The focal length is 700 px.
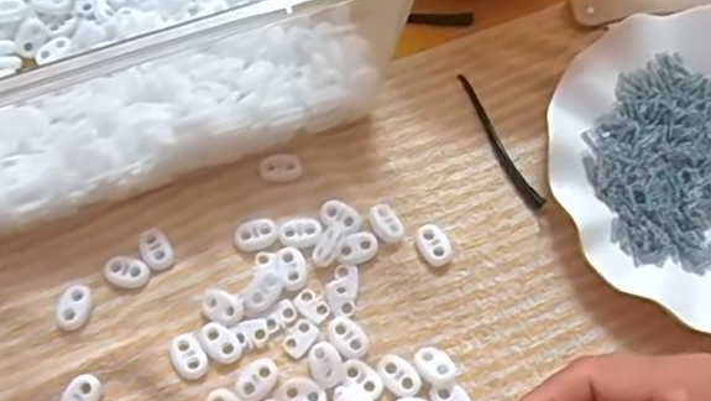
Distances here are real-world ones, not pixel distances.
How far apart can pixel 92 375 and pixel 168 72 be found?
0.158 metres

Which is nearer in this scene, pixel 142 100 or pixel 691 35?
pixel 142 100

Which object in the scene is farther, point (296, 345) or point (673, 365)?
point (296, 345)

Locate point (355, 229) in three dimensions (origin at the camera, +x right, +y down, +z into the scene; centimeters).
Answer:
(0.0, 1.5, 36.0)

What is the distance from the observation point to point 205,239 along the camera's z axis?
0.363 m

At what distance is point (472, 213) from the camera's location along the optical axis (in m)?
0.374

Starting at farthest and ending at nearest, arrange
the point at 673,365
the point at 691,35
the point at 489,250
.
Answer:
the point at 691,35 → the point at 489,250 → the point at 673,365

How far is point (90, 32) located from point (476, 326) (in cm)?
26.8

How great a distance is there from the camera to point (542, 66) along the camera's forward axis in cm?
41.2

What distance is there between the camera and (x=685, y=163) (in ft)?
1.220

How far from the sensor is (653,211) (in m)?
0.357

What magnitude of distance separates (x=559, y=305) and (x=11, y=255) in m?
0.279

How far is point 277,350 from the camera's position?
0.339 m

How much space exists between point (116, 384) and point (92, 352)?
20mm

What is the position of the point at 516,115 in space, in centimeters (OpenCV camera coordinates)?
(9.0, -4.7, 39.7)

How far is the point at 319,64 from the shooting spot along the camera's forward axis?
361mm

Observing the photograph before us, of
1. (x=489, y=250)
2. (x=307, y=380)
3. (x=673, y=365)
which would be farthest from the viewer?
(x=489, y=250)

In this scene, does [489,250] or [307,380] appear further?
[489,250]

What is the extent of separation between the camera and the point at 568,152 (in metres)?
0.370

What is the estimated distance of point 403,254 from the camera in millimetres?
361

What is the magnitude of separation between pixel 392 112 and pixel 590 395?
7.44 inches

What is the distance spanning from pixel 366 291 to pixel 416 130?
0.322ft

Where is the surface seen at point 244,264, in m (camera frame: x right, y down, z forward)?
(-0.057, 0.033, 0.357)
